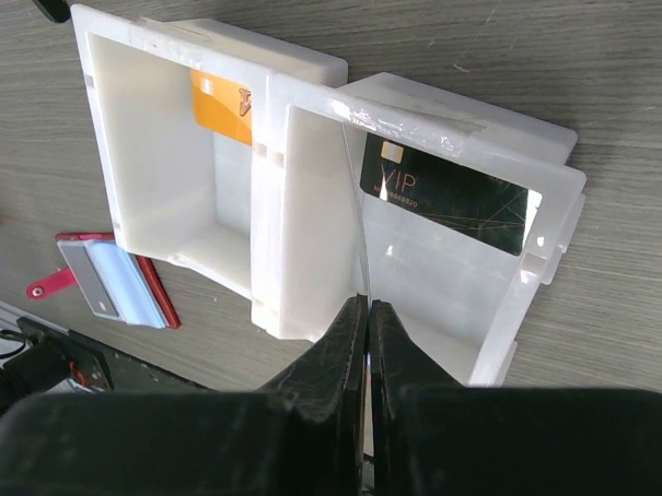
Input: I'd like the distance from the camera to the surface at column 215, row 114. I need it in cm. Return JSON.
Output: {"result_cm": 28.6}
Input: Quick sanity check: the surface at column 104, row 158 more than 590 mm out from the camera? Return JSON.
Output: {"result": false}
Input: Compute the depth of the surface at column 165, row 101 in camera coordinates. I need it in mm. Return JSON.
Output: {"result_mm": 289}
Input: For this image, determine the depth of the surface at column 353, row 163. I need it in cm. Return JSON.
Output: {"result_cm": 25.1}
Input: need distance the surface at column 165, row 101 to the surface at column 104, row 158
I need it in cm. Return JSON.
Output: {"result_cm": 4.8}
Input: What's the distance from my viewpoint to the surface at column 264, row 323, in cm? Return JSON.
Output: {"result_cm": 26.5}
